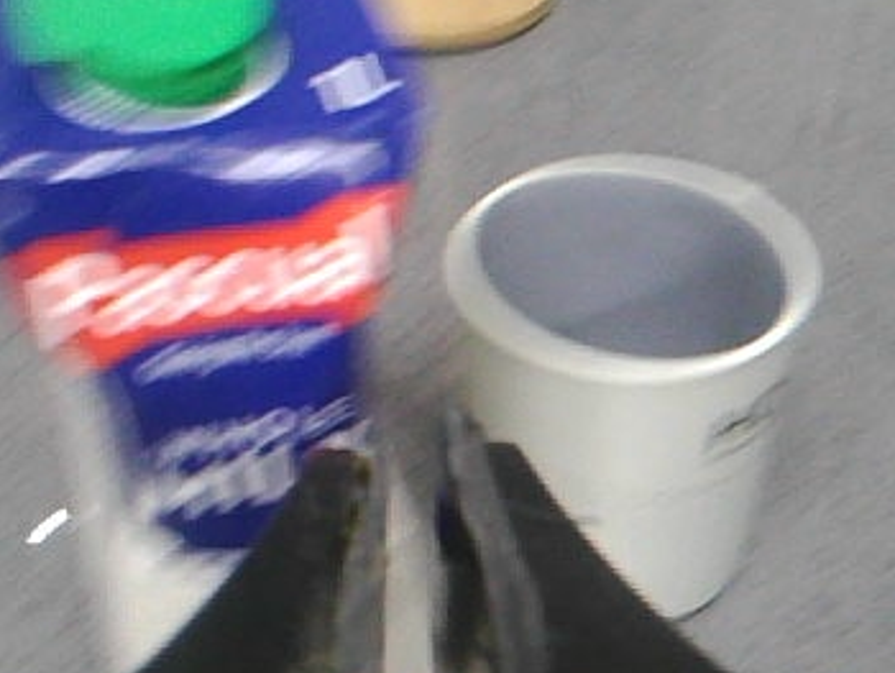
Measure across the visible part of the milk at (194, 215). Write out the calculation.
True span ≈ 6.2 cm
Endpoints: (9, 287), (418, 130)
Apparent span = √((418 - 9)² + (287 - 130)²) = 438 px
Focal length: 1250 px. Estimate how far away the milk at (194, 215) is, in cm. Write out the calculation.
Depth = focal length × true span / apparent span = 1250 × 6.2 / 438 = 17.7 cm
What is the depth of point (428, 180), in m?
0.485
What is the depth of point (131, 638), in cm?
24.2
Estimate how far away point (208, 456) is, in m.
0.199
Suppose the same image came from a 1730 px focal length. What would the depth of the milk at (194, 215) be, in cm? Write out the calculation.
Depth = focal length × true span / apparent span = 1730 × 6.2 / 438 = 24.5 cm
